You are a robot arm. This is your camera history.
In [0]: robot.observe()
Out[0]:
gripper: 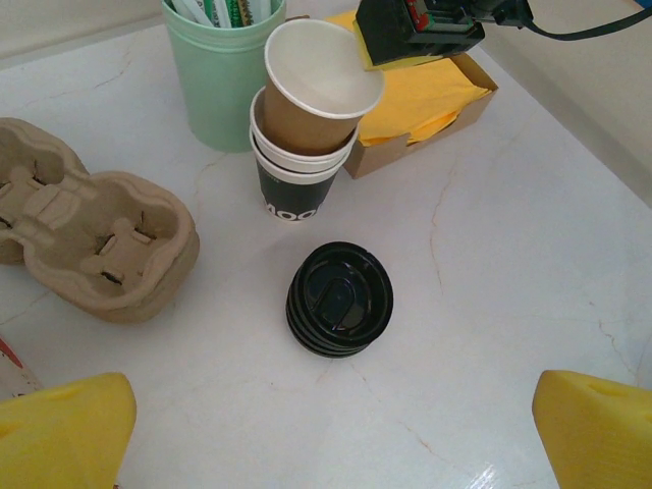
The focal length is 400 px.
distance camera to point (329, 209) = 44.0 centimeters.
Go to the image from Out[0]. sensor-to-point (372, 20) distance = 25.5 centimeters.
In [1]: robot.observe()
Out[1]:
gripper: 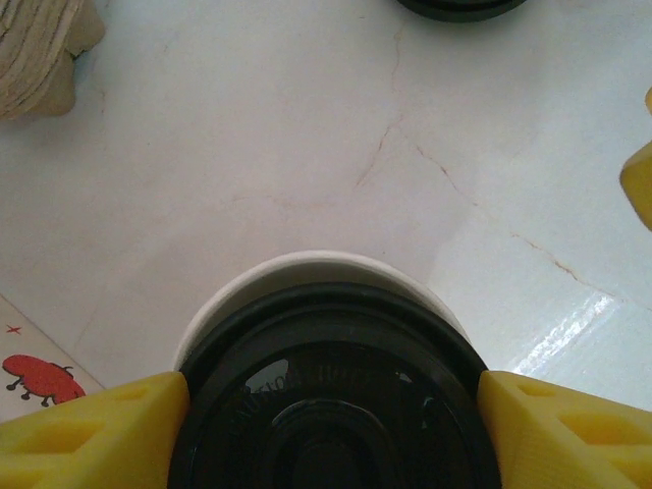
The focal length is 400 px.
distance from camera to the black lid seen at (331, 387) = 7.8 centimeters.
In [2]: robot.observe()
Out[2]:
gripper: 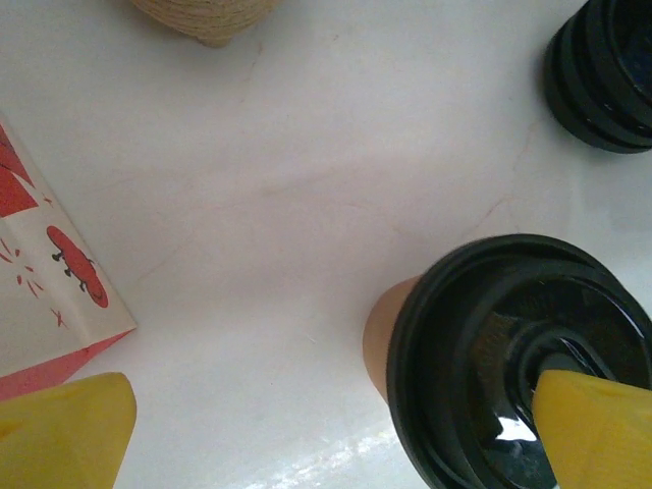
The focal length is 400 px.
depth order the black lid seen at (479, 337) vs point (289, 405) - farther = Point (289, 405).
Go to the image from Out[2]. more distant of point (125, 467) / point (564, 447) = Point (125, 467).
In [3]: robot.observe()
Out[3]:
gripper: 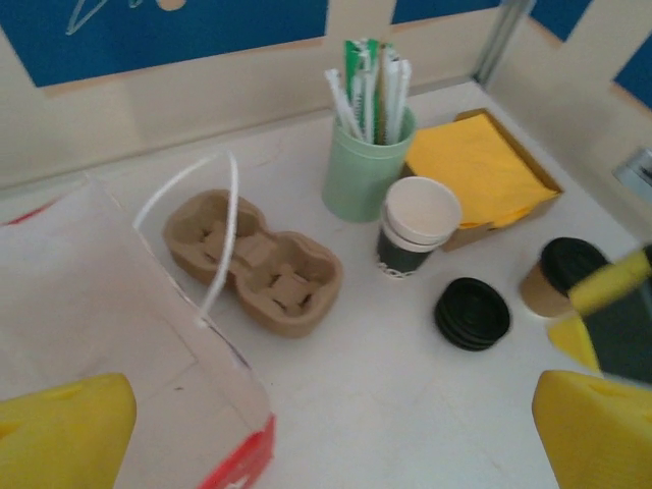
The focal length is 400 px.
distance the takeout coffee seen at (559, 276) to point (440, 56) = 53.2 centimeters.
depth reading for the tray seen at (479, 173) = 63.6 centimeters.
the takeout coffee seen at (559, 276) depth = 47.2 centimeters.
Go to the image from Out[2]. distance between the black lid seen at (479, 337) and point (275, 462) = 13.4 centimeters.
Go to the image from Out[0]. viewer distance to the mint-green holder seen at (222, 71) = 35.3 centimeters.
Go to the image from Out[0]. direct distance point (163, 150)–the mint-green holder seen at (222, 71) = 13.3 centimeters.
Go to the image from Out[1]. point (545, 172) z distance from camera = 19.8 centimeters.
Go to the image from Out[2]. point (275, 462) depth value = 19.2 centimeters.
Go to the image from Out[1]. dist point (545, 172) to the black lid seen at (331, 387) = 17.3 centimeters.
